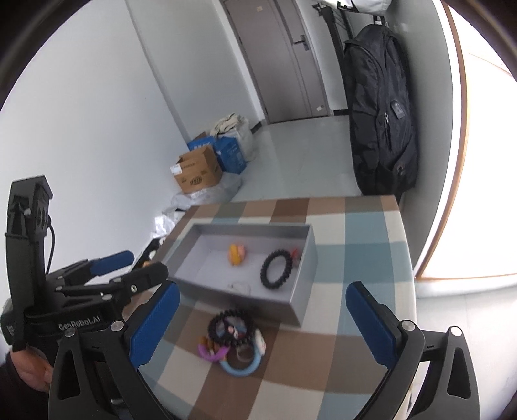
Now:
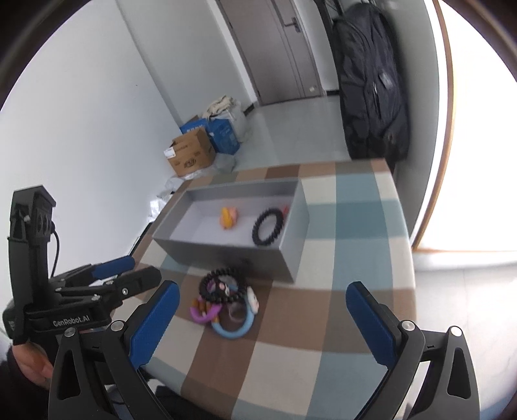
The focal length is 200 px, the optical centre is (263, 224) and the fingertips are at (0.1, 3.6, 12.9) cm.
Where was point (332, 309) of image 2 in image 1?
[336, 353]
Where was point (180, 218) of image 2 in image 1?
[188, 252]
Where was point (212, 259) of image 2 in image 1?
[220, 298]
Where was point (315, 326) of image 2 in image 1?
[319, 368]
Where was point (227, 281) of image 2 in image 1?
[235, 322]
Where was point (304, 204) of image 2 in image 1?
[313, 247]
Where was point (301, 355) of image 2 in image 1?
[305, 394]
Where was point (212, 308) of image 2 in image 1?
[221, 349]
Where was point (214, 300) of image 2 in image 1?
[223, 343]
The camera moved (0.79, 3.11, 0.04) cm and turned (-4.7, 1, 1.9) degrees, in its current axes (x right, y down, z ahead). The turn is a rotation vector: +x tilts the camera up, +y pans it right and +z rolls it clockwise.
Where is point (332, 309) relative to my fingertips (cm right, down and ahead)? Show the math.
Same point in image 1: (336, 353)
Lens distortion: too large to triangulate
Depth ≈ 16.8 cm
Right of the camera ≈ 6.5 cm
Down from the camera ≈ 8.0 cm
From the fingertips = (right, down, depth) - fingertips = (6.5, 8.0, 16.8) - (0.1, 3.6, 12.9) = (6.4, 4.4, 3.9) cm
Would the fingertips close on that exact spot? no
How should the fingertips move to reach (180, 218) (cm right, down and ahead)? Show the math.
Same point in image 1: (188, 252)
Lens distortion: too large to triangulate
Depth ≈ 28.2 cm
Right of the camera ≈ -12.5 cm
Down from the camera ≈ -0.9 cm
From the fingertips = (right, down, depth) - fingertips = (-12.5, -0.9, 28.2) - (0.1, 3.6, 12.9) = (-12.6, -4.5, 15.3) cm
Would the fingertips close on that exact spot? no
